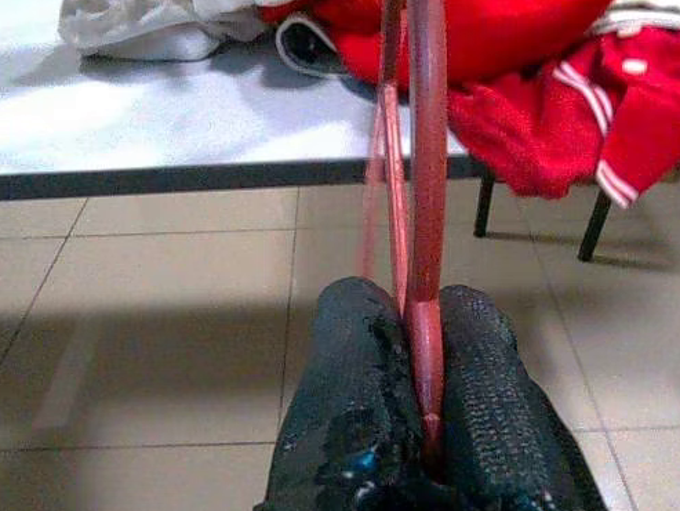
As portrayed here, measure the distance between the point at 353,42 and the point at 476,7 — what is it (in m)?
0.071

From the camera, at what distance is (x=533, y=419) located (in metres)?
0.060

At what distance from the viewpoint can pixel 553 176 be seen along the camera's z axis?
0.252 metres

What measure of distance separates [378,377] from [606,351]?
103.3cm

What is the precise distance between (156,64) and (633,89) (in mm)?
284

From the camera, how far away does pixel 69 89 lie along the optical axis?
1.132 feet

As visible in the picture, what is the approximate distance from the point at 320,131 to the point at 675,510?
2.677 feet

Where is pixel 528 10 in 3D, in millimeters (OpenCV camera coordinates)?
(93, -120, 269)

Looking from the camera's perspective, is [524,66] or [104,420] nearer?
[524,66]

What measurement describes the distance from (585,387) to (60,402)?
0.892m

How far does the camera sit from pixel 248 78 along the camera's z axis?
342 mm

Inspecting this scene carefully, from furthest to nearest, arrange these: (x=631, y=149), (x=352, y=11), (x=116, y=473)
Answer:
(x=116, y=473)
(x=352, y=11)
(x=631, y=149)

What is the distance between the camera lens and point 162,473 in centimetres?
85.9

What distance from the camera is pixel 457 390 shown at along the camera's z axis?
64 millimetres

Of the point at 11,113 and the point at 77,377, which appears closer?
the point at 11,113

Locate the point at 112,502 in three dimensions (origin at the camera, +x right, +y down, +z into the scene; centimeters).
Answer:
(-33.9, 36.6, 83.6)

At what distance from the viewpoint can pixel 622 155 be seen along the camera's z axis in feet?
0.840

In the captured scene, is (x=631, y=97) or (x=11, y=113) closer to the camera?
(x=631, y=97)

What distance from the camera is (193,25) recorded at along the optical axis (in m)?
0.353

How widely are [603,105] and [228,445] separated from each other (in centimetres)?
77.8

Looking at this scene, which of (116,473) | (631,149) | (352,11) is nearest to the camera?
(631,149)

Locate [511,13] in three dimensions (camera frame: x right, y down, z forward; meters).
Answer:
(0.084, -0.119, 0.270)

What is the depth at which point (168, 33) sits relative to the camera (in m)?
0.355
